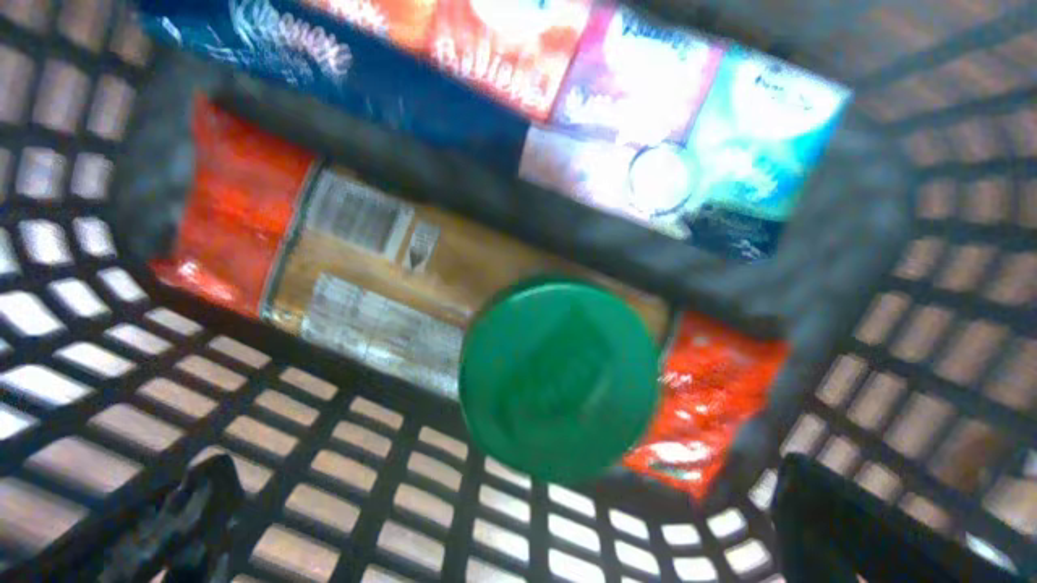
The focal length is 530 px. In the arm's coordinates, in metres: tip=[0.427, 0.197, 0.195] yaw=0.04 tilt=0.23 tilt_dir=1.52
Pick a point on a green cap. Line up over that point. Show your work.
Green cap: at (559, 357)
Where the gripper would land: (509, 359)
Error right in the picture: about 0.015 m
Error up in the picture: about 0.000 m
Picture right, in the arm's axes = (cos(yaw), sin(yaw)) = (cos(0.04), sin(0.04)) = (0.999, 0.040)
Picture up, in the arm's axes = (-sin(yaw), cos(yaw)) = (-0.040, 0.999)
Move = error right * picture right + error up * picture up = 0.015 * (0.999, 0.040) + 0.000 * (-0.040, 0.999) = (0.015, 0.001) m
Goal = tip + move = (0.427, 0.197) + (0.015, 0.001) = (0.442, 0.198) m
Length of the move = sqrt(0.015^2 + 0.001^2) = 0.015 m
Lined up before moving (within 0.02 m)? 0.015 < 0.02, so yes
